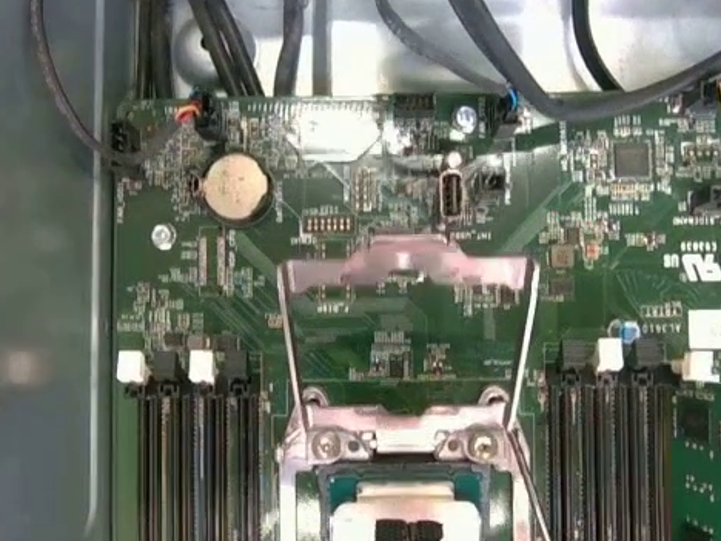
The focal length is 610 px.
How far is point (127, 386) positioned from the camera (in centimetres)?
17.5

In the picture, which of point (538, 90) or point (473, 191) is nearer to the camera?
point (538, 90)

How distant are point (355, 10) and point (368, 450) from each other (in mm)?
146

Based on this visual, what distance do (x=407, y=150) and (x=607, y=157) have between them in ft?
0.205

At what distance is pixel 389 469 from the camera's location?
17.7cm

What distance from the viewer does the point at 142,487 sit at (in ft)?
0.596

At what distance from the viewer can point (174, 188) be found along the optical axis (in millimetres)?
195

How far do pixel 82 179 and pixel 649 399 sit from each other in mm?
179

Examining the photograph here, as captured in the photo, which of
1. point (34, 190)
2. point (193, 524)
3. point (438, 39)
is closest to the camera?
point (34, 190)

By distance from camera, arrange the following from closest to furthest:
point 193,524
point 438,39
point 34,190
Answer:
point 34,190 < point 193,524 < point 438,39

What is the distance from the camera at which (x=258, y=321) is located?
0.621ft

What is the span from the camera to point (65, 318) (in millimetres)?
169

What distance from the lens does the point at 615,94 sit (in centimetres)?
18.6

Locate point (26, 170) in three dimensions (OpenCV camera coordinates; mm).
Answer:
(-83, -25, 154)

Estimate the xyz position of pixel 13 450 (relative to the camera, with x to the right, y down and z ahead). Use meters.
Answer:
(-0.082, 0.043, 0.143)

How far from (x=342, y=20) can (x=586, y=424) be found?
15.4cm

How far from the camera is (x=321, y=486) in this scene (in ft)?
0.586

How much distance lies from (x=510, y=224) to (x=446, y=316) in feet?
0.115

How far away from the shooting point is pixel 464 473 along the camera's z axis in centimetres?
17.6

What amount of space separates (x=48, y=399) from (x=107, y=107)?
0.301 feet

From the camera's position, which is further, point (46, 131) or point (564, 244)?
point (564, 244)

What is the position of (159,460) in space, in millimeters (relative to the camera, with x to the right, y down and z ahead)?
(-61, 58, 184)

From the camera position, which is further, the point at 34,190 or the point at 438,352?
the point at 438,352
